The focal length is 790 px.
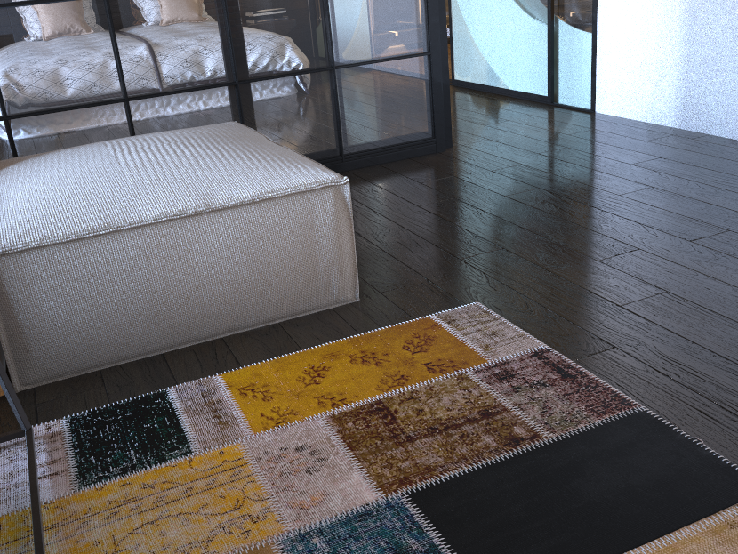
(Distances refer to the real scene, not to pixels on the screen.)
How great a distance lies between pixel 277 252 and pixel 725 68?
7.54ft

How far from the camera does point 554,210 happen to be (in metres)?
2.67

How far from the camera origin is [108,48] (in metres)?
2.87

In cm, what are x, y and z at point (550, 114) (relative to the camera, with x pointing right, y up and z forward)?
(94, 85, 412)

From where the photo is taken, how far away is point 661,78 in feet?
11.8

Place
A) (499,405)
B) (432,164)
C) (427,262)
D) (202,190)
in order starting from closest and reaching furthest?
(499,405), (202,190), (427,262), (432,164)

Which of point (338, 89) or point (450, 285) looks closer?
point (450, 285)

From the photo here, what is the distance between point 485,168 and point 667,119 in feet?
3.28

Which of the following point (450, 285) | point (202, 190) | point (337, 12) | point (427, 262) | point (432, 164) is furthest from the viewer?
point (432, 164)

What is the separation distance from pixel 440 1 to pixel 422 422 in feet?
7.81

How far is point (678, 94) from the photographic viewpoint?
3.53 m

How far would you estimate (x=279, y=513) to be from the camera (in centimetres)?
131

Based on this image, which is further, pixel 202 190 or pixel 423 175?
pixel 423 175

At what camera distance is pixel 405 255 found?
94.4 inches

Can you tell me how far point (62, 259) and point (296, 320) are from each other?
59 cm

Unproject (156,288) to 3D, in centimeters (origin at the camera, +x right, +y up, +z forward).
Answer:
(-50, -3, 183)

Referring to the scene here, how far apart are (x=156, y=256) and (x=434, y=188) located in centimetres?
146

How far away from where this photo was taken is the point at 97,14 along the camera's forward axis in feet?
9.24

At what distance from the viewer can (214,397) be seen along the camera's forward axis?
169 cm

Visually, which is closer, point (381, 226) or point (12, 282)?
point (12, 282)

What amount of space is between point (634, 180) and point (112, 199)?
6.25 ft

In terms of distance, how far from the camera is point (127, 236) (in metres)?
1.79

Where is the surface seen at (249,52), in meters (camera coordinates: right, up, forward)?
(-0.47, 0.88, 3.09)
